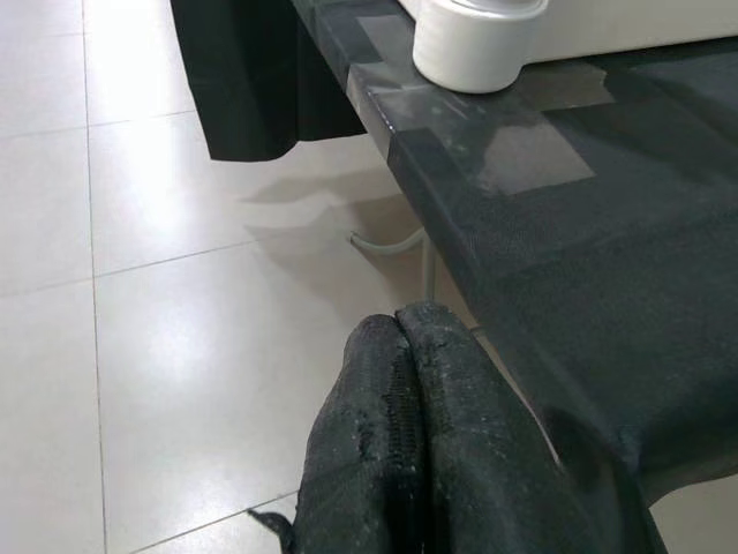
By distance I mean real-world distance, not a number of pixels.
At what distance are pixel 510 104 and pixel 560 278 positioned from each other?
0.128 meters

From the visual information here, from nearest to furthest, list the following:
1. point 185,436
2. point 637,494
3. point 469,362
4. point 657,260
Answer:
point 469,362, point 637,494, point 657,260, point 185,436

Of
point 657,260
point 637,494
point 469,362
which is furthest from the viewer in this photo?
point 657,260

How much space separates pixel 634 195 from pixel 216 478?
0.848 m

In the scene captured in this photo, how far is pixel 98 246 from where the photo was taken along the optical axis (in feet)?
3.781

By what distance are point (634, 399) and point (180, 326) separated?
102.7 cm

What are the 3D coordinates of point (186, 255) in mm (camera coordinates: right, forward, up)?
(-467, 1159, 42)

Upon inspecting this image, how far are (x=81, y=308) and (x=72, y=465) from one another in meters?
0.361

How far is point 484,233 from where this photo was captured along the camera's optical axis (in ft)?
0.693

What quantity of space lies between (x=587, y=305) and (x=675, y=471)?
6.4cm

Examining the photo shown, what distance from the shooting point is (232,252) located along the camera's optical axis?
1.179m

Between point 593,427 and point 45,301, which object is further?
point 45,301

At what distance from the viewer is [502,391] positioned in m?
0.069

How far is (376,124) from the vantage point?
27.6cm

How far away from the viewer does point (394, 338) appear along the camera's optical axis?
8.3cm

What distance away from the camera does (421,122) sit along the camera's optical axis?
261 mm

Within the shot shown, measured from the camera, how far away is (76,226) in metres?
1.184

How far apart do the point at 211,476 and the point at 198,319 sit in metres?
0.353

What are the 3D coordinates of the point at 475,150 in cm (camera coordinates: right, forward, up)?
(5.4, 24.7, 6.5)

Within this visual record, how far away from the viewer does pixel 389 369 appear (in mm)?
73

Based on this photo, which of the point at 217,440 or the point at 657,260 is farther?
the point at 217,440

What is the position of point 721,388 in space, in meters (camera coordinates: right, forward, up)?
(0.122, 0.162, -0.041)

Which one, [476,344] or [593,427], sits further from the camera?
[593,427]
